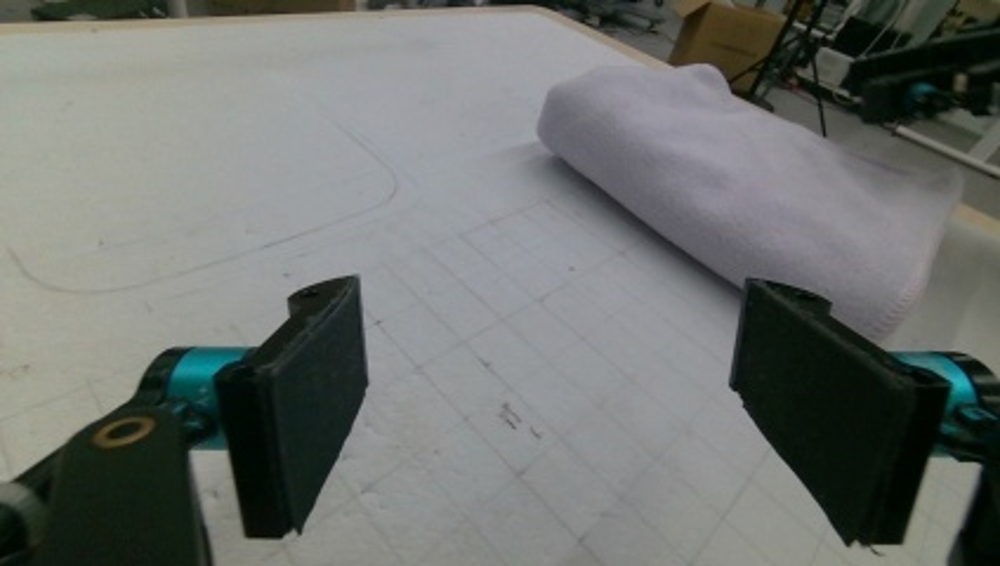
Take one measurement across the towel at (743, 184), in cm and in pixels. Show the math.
Physical size ≈ 18.6 cm
Endpoints: (545, 100), (930, 263)
Size in pixels = √((930 − 545)² + (263 − 100)²) = 418 px
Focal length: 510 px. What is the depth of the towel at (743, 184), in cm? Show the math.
Depth = focal length × physical size ÷ size in pixels = 510 × 18.6 ÷ 418 = 22.7 cm
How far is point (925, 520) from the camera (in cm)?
16.6
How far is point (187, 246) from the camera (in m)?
0.19
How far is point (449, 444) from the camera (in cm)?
15.1
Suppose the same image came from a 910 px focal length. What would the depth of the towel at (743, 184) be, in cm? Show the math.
Depth = focal length × physical size ÷ size in pixels = 910 × 18.6 ÷ 418 = 40.5 cm
